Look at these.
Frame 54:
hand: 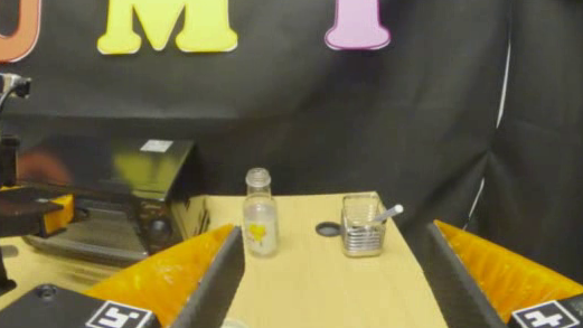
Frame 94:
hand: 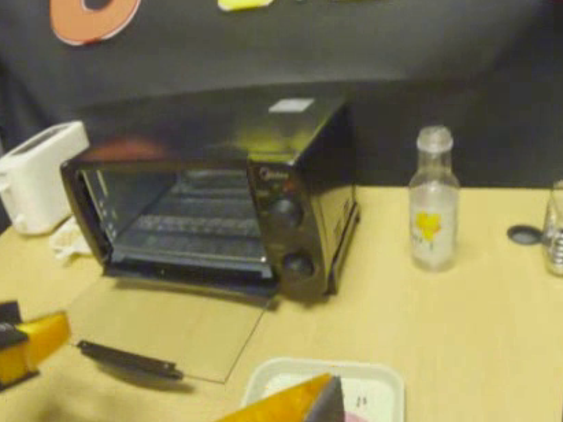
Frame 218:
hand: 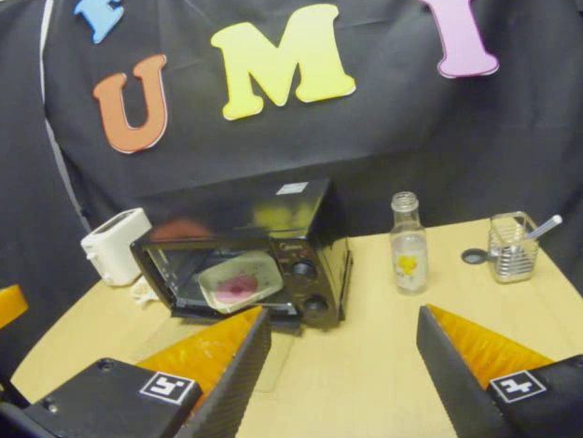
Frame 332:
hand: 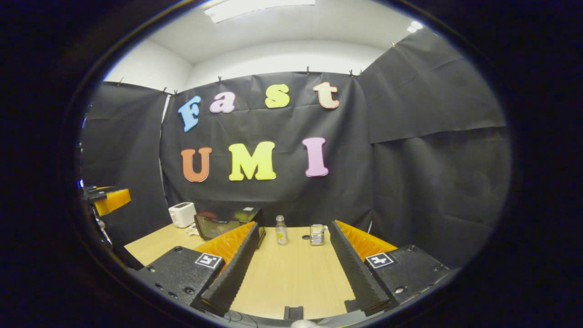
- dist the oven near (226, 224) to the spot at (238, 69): 171 centimetres
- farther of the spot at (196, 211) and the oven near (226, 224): the spot at (196, 211)
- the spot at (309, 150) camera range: 104 centimetres
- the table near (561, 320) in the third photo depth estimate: 29 centimetres
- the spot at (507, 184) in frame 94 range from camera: 77 centimetres
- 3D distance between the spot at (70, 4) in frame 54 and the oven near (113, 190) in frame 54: 58 centimetres
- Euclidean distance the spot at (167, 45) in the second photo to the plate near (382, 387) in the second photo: 80 centimetres
